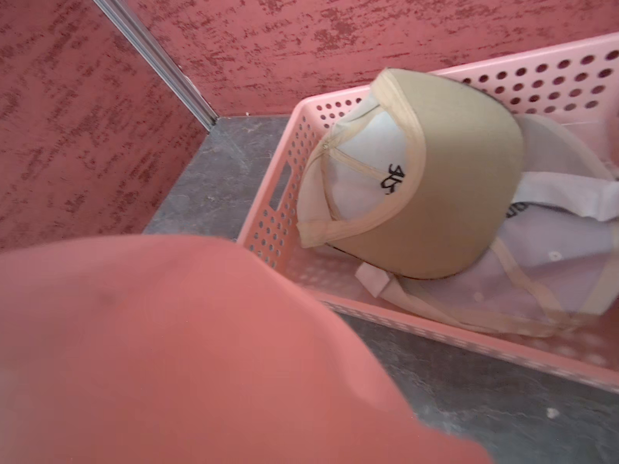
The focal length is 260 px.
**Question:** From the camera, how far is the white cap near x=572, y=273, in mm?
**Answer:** approx. 203 mm

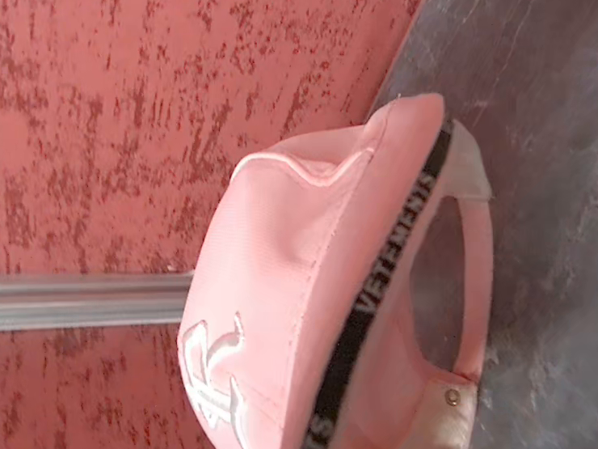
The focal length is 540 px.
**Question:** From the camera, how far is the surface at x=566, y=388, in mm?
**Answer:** approx. 274 mm

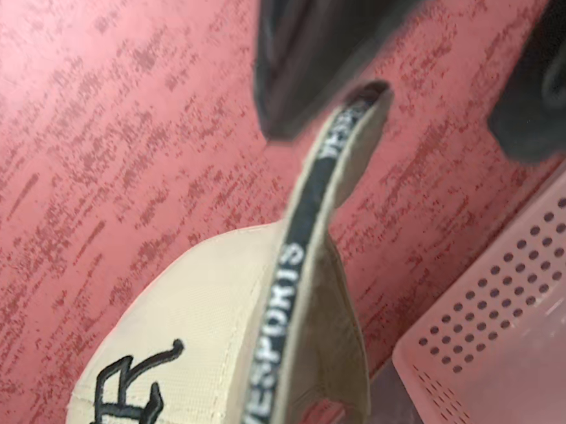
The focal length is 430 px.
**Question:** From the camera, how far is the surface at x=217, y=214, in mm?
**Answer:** approx. 509 mm

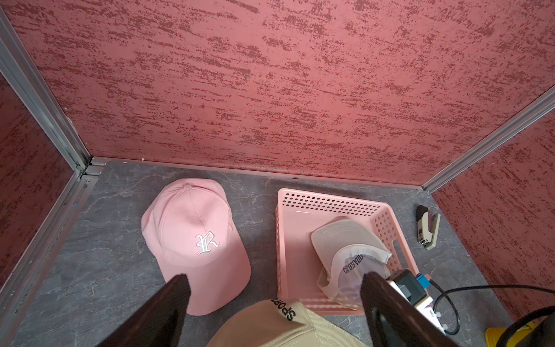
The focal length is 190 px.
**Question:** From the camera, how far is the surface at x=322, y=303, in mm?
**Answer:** approx. 440 mm

